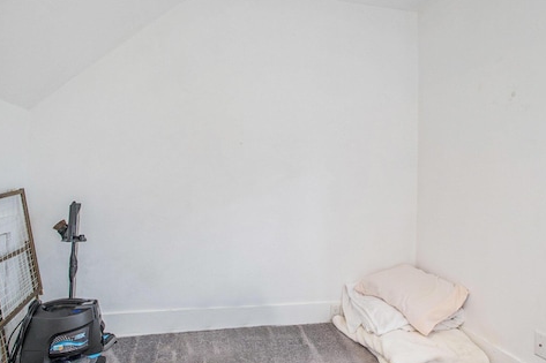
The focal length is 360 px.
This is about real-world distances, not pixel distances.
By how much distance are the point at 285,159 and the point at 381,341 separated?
135cm

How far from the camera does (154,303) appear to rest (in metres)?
2.53

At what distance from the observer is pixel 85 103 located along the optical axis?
245 cm

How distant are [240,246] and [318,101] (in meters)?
1.19

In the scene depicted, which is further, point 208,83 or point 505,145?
point 208,83

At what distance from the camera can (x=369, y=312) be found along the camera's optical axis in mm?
2294

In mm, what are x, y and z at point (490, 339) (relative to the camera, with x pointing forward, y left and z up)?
(1996, -1249, -909)

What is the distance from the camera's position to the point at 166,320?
8.30ft

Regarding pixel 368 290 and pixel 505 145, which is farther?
pixel 368 290

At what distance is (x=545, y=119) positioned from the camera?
1.69 metres

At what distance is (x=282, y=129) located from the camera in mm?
2637

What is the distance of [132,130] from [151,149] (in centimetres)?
17

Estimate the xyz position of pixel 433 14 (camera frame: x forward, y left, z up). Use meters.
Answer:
(2.55, -1.17, 1.21)

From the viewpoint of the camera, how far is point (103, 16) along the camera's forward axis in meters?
2.11

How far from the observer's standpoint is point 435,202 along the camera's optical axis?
8.30 feet

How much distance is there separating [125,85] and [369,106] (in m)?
1.73

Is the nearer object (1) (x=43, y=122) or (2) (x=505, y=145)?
(2) (x=505, y=145)

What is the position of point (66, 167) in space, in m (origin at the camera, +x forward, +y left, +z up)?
(2.45, 1.33, 0.09)

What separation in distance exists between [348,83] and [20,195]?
7.48ft

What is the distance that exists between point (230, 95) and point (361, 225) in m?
1.37

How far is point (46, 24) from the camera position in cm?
187
